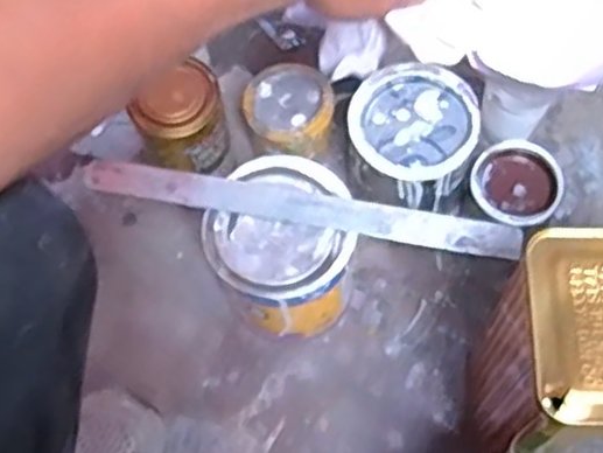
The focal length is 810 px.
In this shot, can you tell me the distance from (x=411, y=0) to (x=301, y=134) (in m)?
0.220

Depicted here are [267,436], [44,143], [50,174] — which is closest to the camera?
[44,143]

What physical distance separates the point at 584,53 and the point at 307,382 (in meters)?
0.333

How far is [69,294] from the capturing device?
324mm

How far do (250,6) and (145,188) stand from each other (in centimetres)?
24.8

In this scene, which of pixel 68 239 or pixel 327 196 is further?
pixel 327 196

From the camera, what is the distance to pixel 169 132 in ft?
2.008

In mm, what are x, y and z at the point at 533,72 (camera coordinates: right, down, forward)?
(168, -111, 588)

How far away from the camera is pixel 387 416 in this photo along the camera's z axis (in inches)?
25.72

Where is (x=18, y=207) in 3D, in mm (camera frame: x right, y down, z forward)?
(-107, -7, 307)

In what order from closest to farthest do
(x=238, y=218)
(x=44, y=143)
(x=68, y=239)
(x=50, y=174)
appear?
1. (x=44, y=143)
2. (x=68, y=239)
3. (x=238, y=218)
4. (x=50, y=174)

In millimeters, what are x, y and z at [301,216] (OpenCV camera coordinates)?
(0, -7, 569)

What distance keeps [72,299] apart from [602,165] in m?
0.549

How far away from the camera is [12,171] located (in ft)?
0.939

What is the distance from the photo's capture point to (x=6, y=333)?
0.961ft

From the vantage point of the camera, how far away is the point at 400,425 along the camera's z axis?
0.650 meters

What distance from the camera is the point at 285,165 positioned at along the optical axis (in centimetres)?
59.1

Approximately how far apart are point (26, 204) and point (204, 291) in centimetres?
39.2

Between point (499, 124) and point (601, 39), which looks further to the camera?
point (499, 124)

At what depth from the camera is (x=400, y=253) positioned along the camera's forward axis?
2.300 ft

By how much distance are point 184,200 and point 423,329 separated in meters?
0.234

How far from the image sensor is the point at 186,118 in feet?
2.015

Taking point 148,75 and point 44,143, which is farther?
point 148,75
